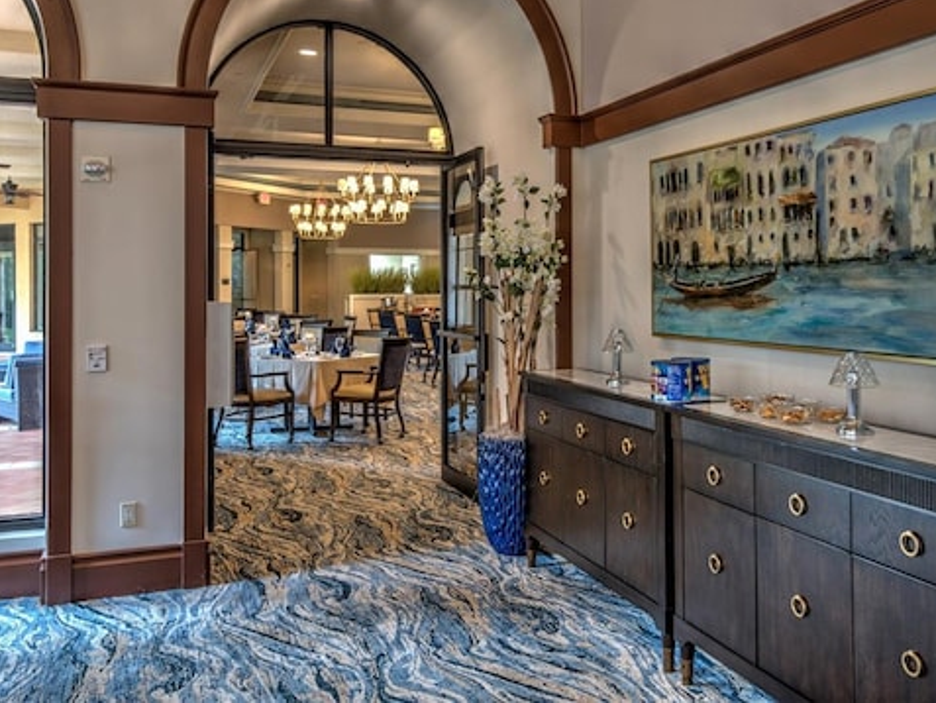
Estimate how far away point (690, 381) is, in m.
3.360
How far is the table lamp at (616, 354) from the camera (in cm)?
397.5
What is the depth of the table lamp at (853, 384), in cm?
262.9
